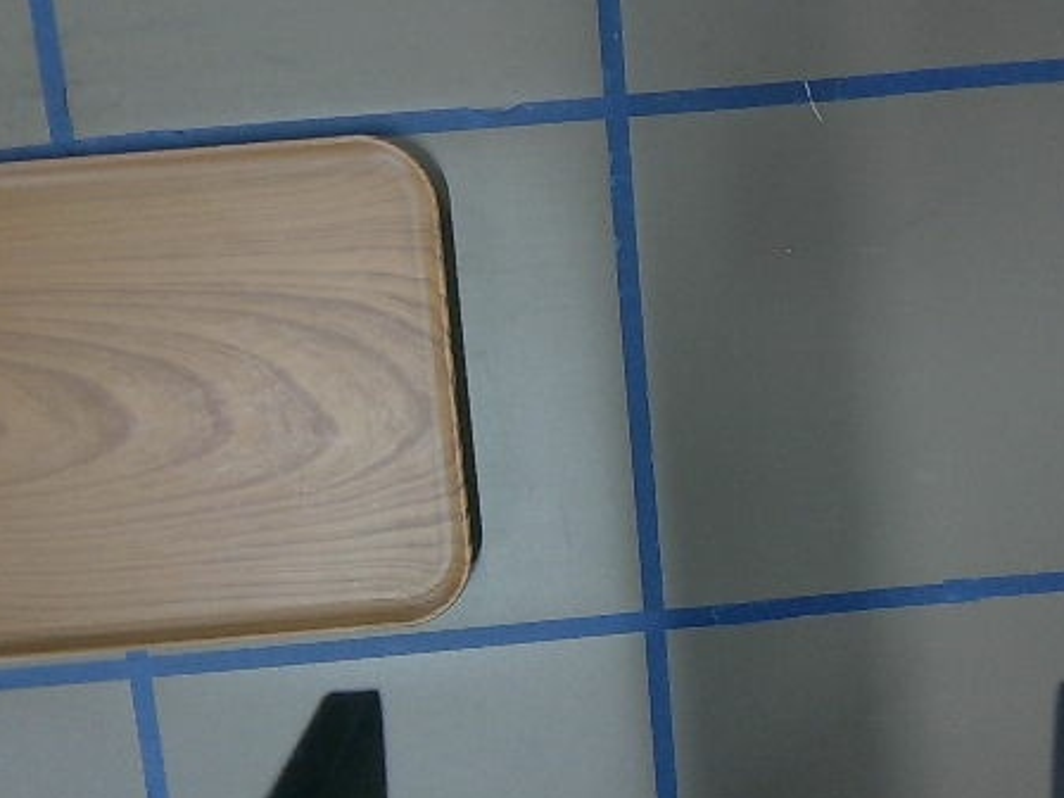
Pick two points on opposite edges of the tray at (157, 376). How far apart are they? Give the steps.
Actual size ≈ 22.6 cm
Opposite edges: (130, 154), (169, 639)
Size in the image = √((169 - 130)² + (639 - 154)²) = 487 px
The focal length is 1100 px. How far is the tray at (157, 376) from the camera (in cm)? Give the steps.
Depth = focal length × actual size / size in the image = 1100 × 22.6 / 487 = 51.0 cm
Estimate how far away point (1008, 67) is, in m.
0.496
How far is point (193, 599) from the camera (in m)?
0.515
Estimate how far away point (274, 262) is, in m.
0.494
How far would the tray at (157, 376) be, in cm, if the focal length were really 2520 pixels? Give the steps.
Depth = focal length × actual size / size in the image = 2520 × 22.6 / 487 = 116.9 cm
